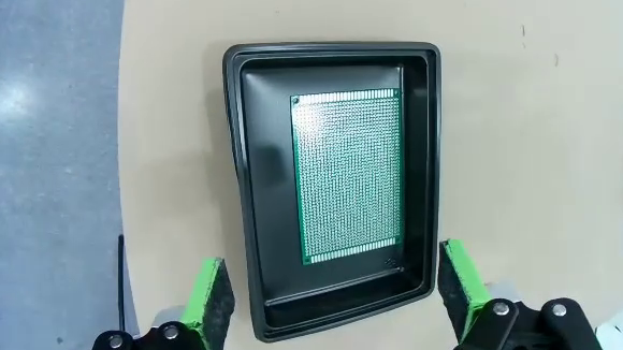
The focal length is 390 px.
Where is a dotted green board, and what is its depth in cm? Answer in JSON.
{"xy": [347, 131], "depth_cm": 26.4}
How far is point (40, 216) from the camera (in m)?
0.892
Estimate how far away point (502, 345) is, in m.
0.086
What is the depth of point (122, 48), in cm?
20.0
